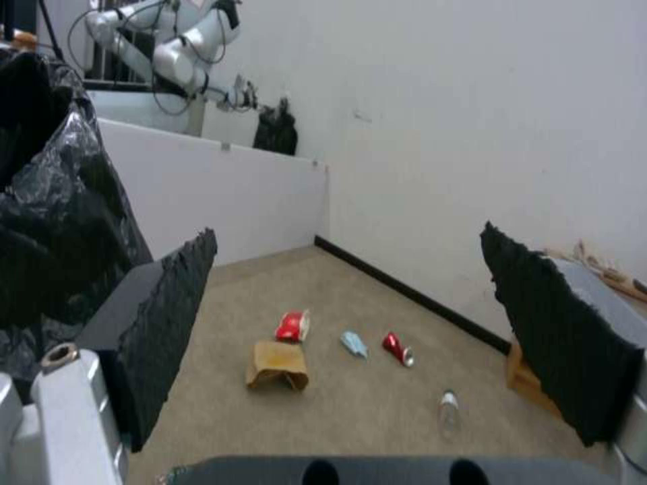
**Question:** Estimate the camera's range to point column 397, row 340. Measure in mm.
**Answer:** It's about 1278 mm away.

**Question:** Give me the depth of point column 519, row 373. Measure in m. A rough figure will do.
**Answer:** 1.34 m, roughly.

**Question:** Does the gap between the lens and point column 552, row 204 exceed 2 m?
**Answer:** no

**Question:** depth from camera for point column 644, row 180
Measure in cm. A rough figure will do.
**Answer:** It's roughly 134 cm from the lens.

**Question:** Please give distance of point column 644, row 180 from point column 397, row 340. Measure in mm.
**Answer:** It's about 1134 mm.

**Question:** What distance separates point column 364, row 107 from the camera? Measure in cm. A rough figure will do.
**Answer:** Depth: 192 cm.

